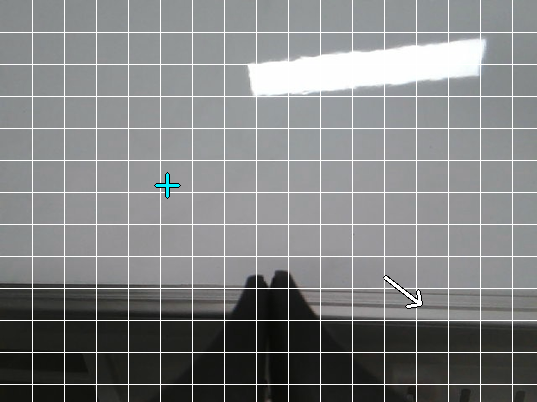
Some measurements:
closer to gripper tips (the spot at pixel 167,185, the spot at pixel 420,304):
the spot at pixel 420,304
